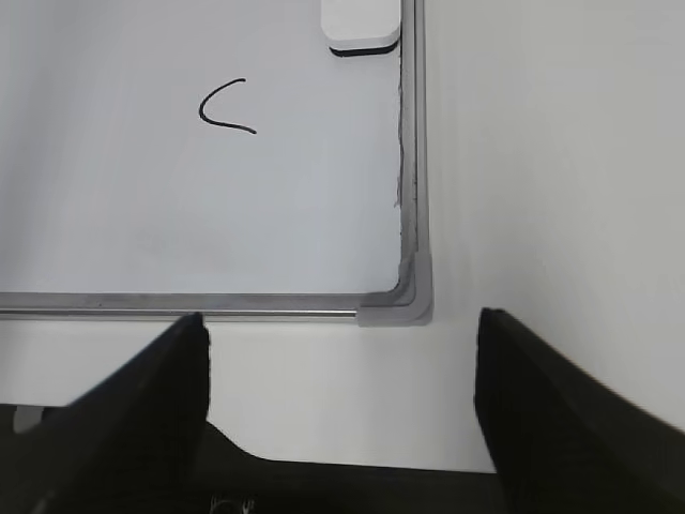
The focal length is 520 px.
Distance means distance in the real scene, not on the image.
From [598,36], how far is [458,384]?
27.4cm

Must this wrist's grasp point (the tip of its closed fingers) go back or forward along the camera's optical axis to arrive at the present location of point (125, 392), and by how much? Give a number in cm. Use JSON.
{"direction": "back", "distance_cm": 3.6}

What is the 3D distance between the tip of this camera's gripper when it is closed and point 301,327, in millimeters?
229

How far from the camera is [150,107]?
424 millimetres

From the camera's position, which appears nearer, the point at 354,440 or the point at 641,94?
the point at 354,440

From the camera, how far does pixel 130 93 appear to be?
0.433 metres

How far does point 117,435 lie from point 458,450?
26.6 cm

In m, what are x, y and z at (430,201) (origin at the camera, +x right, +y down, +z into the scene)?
(0.059, -0.025, 0.363)

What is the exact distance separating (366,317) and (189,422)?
0.734 ft

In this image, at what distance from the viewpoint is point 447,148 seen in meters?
0.376

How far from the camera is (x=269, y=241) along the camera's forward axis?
36.5 cm

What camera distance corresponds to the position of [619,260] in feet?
1.076

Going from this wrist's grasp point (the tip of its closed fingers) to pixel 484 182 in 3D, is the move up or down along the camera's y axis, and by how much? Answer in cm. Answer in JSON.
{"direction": "up", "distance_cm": 6.3}

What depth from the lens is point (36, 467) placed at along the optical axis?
0.066m

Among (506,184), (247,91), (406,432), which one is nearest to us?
(406,432)

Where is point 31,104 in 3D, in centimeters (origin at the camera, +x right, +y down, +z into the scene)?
(-26.4, -11.2, 44.6)

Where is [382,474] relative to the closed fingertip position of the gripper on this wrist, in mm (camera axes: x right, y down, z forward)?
(23, 113, 186)

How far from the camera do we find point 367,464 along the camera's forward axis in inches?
12.17

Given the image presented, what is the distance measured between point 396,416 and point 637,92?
275 mm

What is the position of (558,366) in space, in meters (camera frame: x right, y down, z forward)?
(0.037, 0.022, 0.092)

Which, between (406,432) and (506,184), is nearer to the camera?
(406,432)

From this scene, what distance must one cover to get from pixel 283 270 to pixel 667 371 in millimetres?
238

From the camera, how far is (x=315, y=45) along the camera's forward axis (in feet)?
1.382

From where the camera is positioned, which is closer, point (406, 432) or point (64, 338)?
point (406, 432)

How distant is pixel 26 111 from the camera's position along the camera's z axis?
0.444m

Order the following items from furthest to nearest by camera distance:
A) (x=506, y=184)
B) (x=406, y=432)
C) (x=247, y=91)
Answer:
(x=247, y=91)
(x=506, y=184)
(x=406, y=432)

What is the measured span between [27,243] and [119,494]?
0.382 metres
